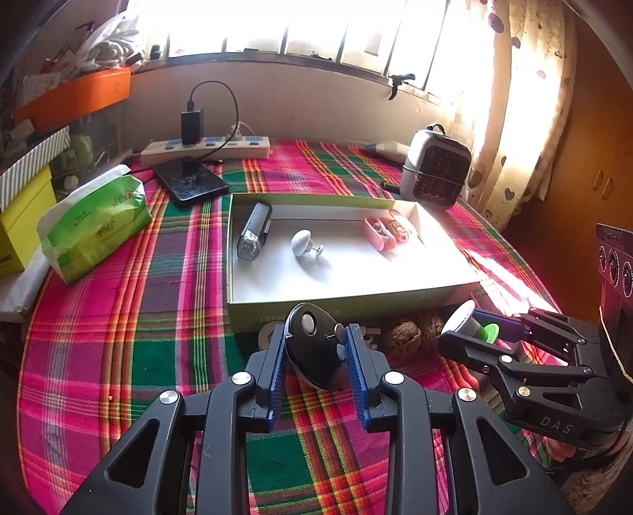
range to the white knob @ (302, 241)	23 centimetres
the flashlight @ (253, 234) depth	21 centimetres
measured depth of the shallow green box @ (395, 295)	18 centimetres
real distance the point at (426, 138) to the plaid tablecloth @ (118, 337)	45 centimetres
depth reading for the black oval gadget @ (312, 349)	11 centimetres
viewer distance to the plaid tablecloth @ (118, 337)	14 centimetres
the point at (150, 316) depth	16 centimetres
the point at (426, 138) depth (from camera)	31 centimetres
